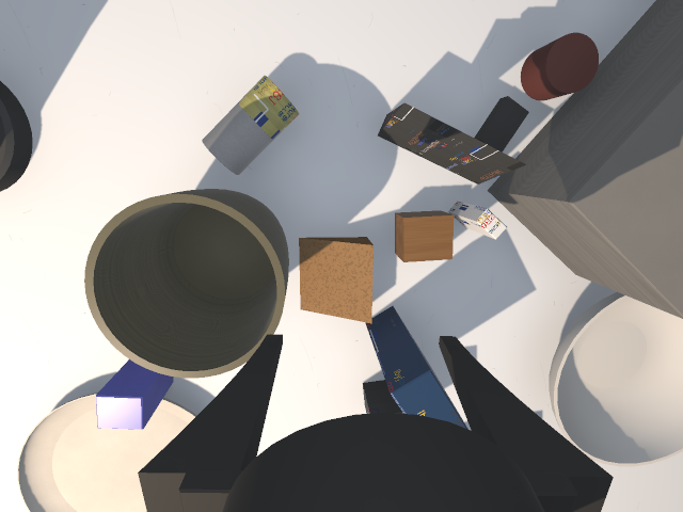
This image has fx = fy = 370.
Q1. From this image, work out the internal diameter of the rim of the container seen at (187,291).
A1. 9.1 centimeters

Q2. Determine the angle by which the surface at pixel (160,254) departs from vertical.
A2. 5°

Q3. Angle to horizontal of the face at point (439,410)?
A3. 0°

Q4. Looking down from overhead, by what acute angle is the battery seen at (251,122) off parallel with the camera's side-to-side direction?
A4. 43°

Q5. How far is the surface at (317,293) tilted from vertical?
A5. 59°

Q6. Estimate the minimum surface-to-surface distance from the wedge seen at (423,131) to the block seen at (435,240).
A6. 3.1 centimeters

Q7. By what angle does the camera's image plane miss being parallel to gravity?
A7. 76°

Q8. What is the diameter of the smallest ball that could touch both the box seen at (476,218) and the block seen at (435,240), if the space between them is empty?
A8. 0.6 centimeters

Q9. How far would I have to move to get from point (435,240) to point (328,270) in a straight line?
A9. 8.5 centimeters

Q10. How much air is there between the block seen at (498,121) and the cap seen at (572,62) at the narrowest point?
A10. 1.4 centimeters

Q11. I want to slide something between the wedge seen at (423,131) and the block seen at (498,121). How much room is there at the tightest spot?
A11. 0.9 centimeters

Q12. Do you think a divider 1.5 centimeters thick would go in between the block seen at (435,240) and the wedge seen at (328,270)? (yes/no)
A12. Yes

